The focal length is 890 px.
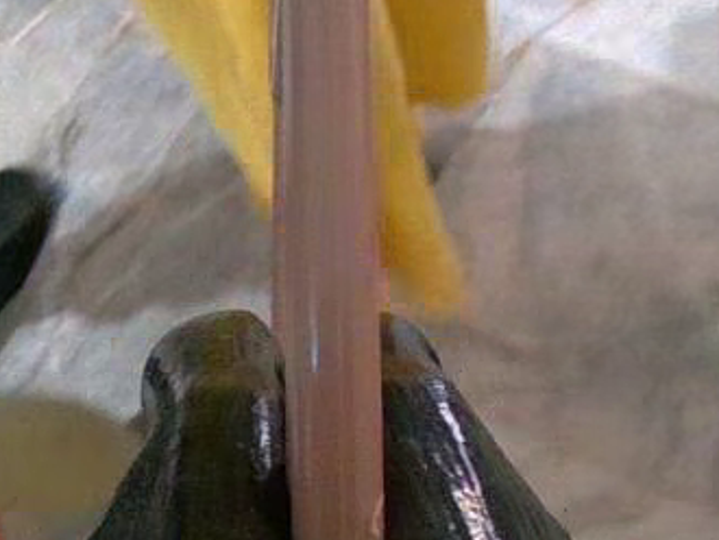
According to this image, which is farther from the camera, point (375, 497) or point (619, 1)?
point (619, 1)

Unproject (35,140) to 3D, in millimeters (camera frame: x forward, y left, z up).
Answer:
(745, 278, 111)

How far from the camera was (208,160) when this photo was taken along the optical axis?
0.743m

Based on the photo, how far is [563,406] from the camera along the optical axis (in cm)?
72.1

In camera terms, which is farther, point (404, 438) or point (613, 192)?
point (613, 192)

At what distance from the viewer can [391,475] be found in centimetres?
6.5

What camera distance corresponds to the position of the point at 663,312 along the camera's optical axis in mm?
740

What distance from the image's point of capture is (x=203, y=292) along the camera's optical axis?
28.27 inches

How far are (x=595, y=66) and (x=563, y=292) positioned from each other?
0.199 metres

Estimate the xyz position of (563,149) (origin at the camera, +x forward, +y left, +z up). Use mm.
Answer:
(765, -169, 100)

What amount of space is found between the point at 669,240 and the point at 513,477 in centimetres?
72.7

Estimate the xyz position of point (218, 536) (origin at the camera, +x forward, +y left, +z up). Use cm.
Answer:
(5.7, 0.9, -1.8)

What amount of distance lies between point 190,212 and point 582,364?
1.131 feet

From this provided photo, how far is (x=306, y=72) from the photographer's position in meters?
0.069

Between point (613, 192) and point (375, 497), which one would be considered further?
point (613, 192)

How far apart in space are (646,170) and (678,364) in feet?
0.535

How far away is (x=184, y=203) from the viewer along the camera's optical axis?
734 millimetres

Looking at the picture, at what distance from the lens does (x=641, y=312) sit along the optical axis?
739 millimetres

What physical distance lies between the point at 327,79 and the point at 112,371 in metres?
0.671

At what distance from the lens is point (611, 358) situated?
730 millimetres

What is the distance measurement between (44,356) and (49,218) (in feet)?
0.377
